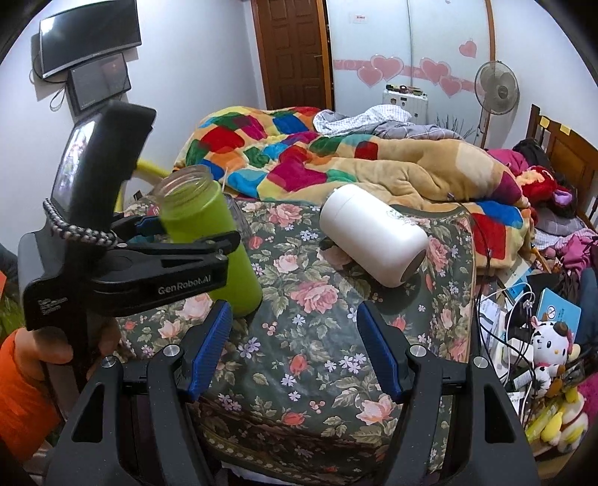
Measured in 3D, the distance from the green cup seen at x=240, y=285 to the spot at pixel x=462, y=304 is 35 centimetres.
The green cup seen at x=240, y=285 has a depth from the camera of 25 centimetres.
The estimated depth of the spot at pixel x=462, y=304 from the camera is 30 centimetres.
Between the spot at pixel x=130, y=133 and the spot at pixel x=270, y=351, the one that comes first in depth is the spot at pixel x=130, y=133.
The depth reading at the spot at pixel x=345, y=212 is 28 centimetres.
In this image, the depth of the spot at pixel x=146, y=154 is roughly 127 centimetres.
